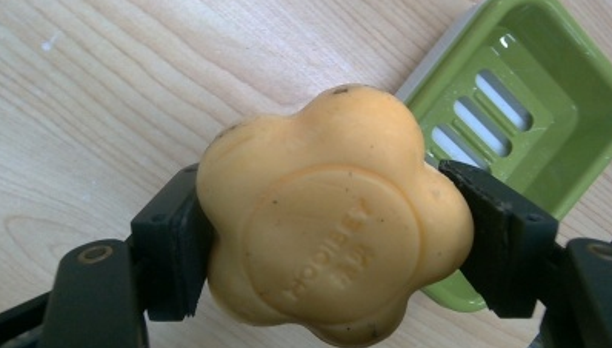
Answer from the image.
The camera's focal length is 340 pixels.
**Question:** Give the pixel coordinates of the flower-shaped orange soap. If it isn't there, say "none".
**Answer:** x=331, y=219

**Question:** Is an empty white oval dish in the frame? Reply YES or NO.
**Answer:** NO

